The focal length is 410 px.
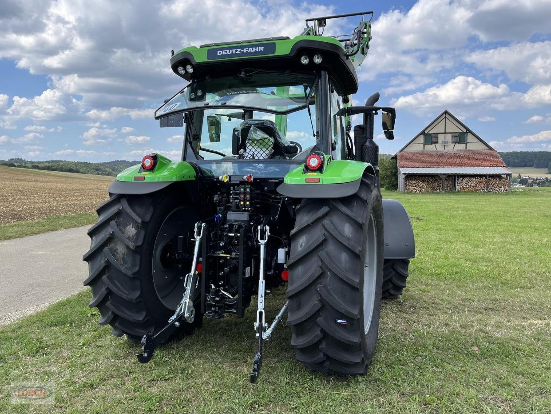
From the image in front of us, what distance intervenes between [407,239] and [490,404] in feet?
7.11

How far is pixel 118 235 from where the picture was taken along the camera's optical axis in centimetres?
323

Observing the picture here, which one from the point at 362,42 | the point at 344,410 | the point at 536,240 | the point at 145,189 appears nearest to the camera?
the point at 344,410

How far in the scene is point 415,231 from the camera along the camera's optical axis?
12.2m

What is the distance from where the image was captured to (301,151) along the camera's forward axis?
374 cm

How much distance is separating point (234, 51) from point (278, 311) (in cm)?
286

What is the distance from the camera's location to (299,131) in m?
3.78

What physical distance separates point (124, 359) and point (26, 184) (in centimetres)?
3520

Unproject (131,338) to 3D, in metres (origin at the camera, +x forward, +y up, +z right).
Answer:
(3.47, -1.10, -1.21)

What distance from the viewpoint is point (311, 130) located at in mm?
3676

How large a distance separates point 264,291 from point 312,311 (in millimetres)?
523

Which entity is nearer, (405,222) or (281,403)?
(281,403)

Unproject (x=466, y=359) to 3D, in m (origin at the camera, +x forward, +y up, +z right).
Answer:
(3.43, -1.27, 1.60)

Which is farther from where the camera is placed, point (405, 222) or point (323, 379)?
point (405, 222)

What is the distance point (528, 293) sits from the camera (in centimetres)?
560

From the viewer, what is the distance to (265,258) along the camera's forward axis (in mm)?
3430

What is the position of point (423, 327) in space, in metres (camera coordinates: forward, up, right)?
(4.23, -1.24, 1.53)

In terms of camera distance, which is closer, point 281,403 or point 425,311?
point 281,403

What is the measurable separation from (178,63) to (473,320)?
401 centimetres

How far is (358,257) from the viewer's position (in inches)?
108

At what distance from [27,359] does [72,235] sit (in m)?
8.19

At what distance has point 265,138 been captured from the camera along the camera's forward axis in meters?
3.84

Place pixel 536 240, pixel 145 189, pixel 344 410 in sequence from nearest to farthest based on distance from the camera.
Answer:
pixel 344 410, pixel 145 189, pixel 536 240
